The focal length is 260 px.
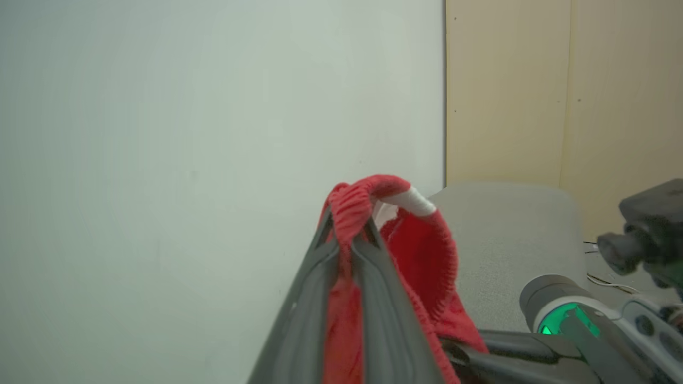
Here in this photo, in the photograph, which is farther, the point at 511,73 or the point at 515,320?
the point at 511,73

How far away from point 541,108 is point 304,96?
116.7 cm

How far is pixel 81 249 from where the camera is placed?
36.0 centimetres

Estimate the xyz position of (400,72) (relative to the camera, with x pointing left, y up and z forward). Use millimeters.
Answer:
(-252, 470, 1075)

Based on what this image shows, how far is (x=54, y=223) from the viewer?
335mm

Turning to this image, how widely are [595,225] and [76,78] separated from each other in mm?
1812

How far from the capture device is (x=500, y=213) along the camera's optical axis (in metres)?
0.76

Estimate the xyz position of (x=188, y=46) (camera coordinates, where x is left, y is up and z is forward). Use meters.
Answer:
(0.271, 0.250, 0.456)

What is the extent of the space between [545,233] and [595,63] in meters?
0.95

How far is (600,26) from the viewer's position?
985 millimetres

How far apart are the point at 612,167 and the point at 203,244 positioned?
160.9 centimetres

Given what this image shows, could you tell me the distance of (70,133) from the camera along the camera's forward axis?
34.3 cm

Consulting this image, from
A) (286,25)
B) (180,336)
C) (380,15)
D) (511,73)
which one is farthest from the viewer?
(511,73)

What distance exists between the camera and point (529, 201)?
33.04 inches

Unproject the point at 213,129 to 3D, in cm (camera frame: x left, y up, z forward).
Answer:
(24.8, 10.9, 50.8)

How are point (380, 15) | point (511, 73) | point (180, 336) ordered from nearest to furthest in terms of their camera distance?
point (180, 336) < point (380, 15) < point (511, 73)

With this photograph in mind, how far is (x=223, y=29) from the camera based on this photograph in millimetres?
504

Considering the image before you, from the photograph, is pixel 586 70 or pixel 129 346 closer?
pixel 129 346

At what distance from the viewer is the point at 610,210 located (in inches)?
45.05

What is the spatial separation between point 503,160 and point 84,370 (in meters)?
1.62

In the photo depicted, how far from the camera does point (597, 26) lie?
98.9cm

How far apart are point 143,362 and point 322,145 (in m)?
0.60

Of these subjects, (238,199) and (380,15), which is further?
(380,15)
